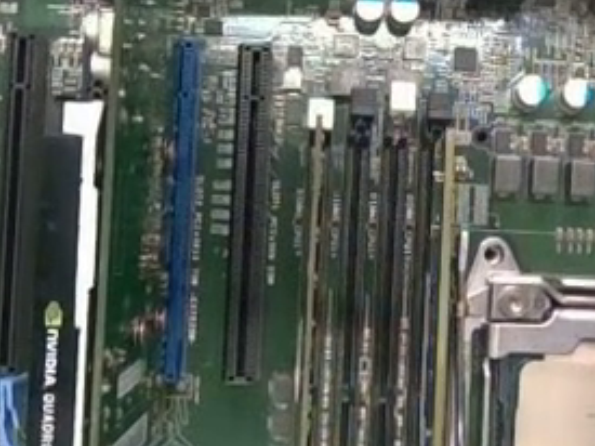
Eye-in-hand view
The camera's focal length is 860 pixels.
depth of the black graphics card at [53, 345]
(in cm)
Maybe 17 centimetres.
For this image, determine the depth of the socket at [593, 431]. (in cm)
Around 23 centimetres.
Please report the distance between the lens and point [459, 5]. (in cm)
I'd say 23 centimetres.
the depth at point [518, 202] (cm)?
Roughly 23 centimetres from the viewpoint.
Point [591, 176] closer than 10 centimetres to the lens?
no
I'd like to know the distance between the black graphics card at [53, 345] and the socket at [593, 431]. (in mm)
Estimated: 142 millimetres.
